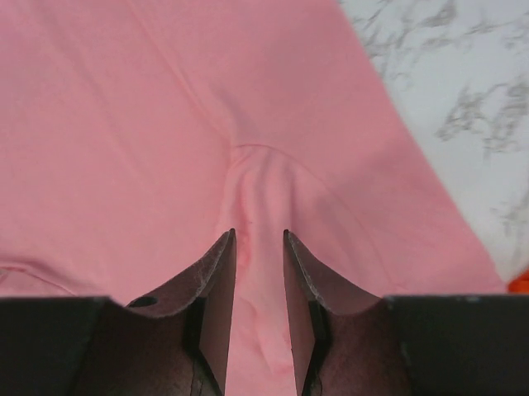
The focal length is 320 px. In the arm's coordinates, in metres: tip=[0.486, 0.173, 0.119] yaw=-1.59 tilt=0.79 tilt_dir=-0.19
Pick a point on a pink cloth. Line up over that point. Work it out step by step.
Pink cloth: pixel (166, 124)
Where the gripper would land: (237, 213)
Error right in the picture ≈ -0.050 m
Error up in the picture ≈ 0.068 m
Picture right, in the arm's axes = (cos(yaw), sin(yaw)) = (cos(-1.59), sin(-1.59)) = (-0.019, -1.000)
Picture up, in the arm's axes = (-sin(yaw), cos(yaw)) = (1.000, -0.019)
Move = error right × picture right + error up × picture up = -0.050 × (-0.019, -1.000) + 0.068 × (1.000, -0.019) = (0.069, 0.049) m
Target = tip + move = (0.486, 0.173) + (0.069, 0.049) = (0.555, 0.222) m
Length of the move = √(0.069² + 0.049²) = 0.085 m
Lined up before moving (within 0.02 m)? 0.085 ≥ 0.02, so no
